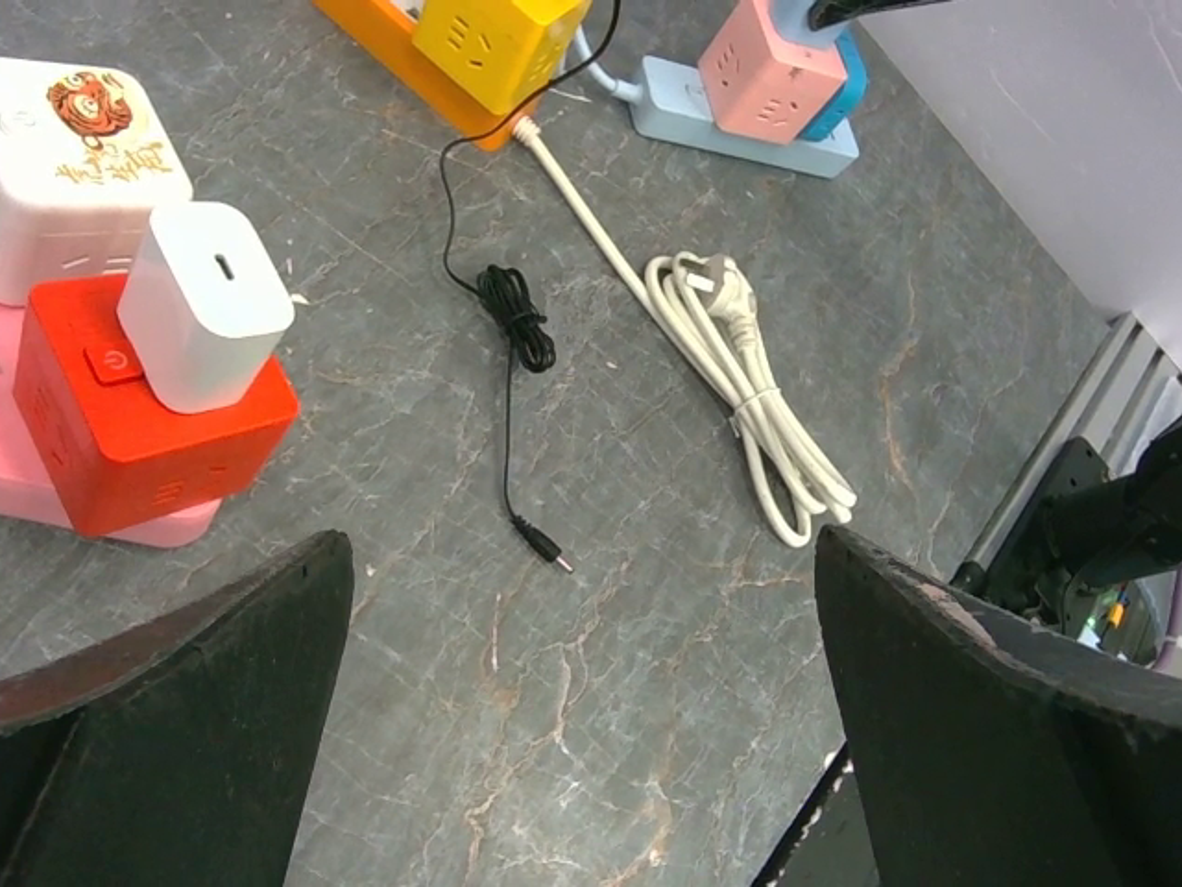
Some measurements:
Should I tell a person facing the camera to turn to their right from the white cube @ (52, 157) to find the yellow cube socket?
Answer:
no
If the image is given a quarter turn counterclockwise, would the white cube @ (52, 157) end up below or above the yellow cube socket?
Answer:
below
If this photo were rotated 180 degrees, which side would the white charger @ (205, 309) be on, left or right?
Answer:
right
